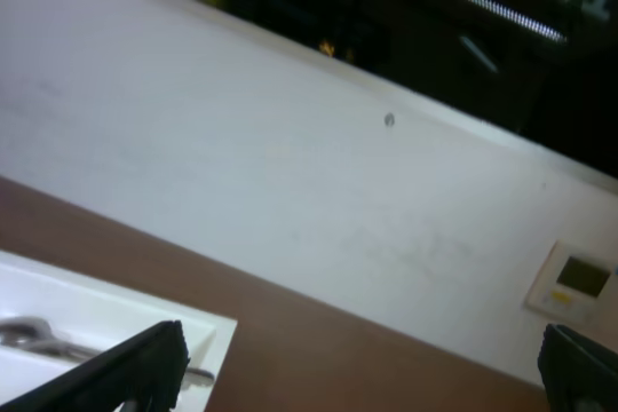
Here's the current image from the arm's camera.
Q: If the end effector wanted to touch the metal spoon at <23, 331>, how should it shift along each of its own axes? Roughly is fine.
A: Left: 0.31 m, then down: 0.18 m, then forward: 0.19 m
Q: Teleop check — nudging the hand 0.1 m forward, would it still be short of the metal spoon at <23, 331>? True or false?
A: True
